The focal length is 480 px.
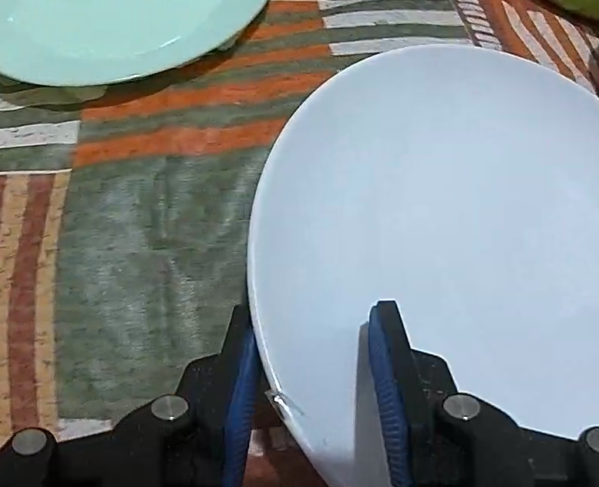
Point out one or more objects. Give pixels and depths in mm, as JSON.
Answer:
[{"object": "desk", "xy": [133, 194], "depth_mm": 178}]

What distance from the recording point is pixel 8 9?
0.676 ft

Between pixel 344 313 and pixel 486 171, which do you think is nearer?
pixel 344 313

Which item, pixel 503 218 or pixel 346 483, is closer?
pixel 346 483

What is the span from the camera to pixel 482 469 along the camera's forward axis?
0.06 metres

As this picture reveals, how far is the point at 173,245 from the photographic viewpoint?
0.559ft

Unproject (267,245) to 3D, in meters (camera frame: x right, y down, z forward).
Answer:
(-0.008, 0.001, 0.121)

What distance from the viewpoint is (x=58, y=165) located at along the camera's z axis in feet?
0.59

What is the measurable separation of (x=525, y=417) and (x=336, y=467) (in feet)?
0.22

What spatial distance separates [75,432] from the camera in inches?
5.66

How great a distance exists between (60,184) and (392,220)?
133 mm

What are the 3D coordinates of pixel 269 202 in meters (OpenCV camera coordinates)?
(-0.008, -0.011, 0.126)

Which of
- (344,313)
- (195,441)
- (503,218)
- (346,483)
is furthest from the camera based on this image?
(503,218)

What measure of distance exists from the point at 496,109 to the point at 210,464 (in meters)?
0.15

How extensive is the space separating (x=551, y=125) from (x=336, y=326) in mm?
122

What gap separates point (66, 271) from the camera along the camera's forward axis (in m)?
0.16

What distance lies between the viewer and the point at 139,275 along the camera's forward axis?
165mm

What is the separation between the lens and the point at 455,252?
148 millimetres
